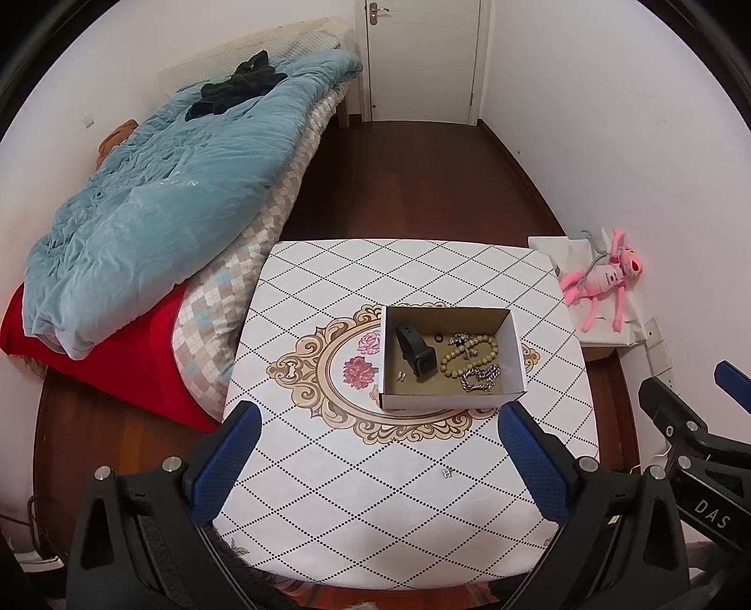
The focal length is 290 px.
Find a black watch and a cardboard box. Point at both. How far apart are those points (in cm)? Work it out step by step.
Black watch: pixel (416, 354), depth ≈ 35.6 cm
Cardboard box: pixel (451, 399), depth ≈ 31.8 cm
Offset in the image plane ≈ 6.1 cm
Depth offset = 35.6 - 31.8 = 3.8 cm
Distance = √(offset in the image plane² + depth offset²) = √(6.1² + 3.8²) = 7.2 cm
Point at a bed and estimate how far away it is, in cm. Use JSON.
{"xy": [155, 225], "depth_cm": 36.0}
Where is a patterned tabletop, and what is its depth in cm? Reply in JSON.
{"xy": [376, 516], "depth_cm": 29.4}
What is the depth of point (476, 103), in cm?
169.3
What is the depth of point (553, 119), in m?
0.926
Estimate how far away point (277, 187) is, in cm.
64.9
